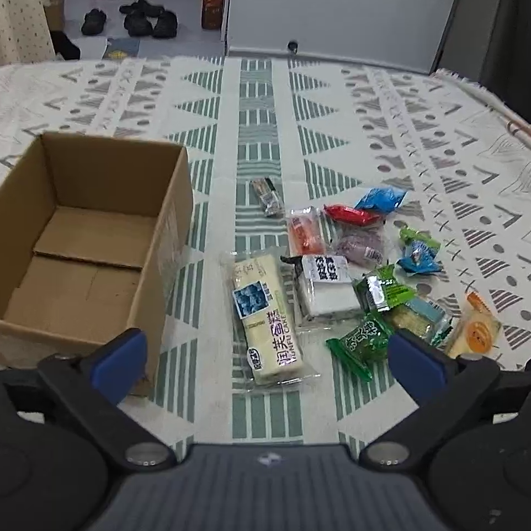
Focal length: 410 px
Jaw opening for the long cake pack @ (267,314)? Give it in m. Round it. Roughly 0.04 m
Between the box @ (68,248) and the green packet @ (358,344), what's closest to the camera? The green packet
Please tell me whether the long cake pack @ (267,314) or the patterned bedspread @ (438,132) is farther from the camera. The patterned bedspread
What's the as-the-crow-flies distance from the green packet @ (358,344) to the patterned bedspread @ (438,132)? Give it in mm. Roughly 412 mm
